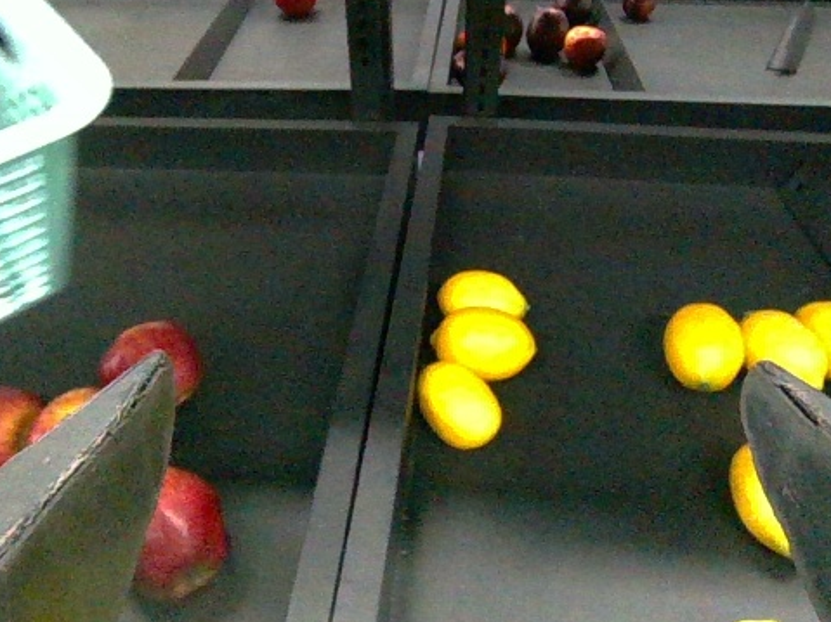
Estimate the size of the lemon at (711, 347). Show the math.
Physical span ~ 6.6 cm
Endpoints: (665, 347), (743, 347)
Span in pixels = 743 - 665 = 78 px
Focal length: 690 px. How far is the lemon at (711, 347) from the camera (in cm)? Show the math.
Distance from the camera = focal length * physical span / span in pixels = 690 * 6.6 / 78 = 58.4 cm
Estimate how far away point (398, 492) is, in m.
0.486
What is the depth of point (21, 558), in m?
0.066
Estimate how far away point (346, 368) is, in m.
0.560
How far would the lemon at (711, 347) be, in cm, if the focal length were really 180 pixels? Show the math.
Distance from the camera = focal length * physical span / span in pixels = 180 * 6.6 / 78 = 15.2 cm
